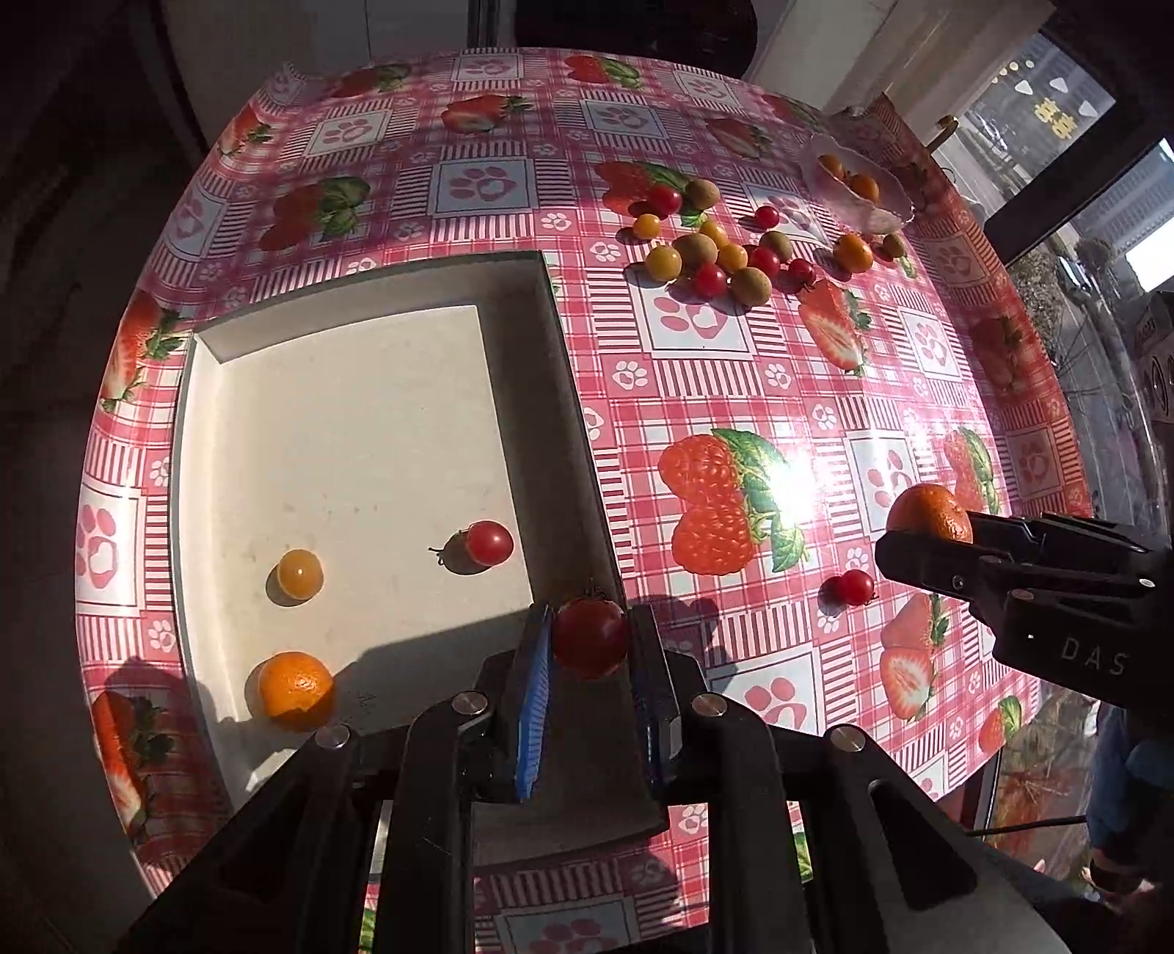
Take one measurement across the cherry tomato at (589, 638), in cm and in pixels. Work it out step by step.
Physical size: about 2.2 cm
Edges: (588, 597), (592, 680)
Apparent size = sqrt((592 - 588)^2 + (680 - 597)^2) = 83 px
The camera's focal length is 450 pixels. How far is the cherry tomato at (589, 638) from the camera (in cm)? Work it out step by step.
Distance = focal length * physical size / apparent size = 450 * 2.2 / 83 = 11.9 cm
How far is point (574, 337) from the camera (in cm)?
24.5
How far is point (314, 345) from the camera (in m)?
0.21
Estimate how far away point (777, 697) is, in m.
0.22
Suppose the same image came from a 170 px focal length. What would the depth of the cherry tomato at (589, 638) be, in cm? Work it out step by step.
Distance = focal length * physical size / apparent size = 170 * 2.2 / 83 = 4.5 cm
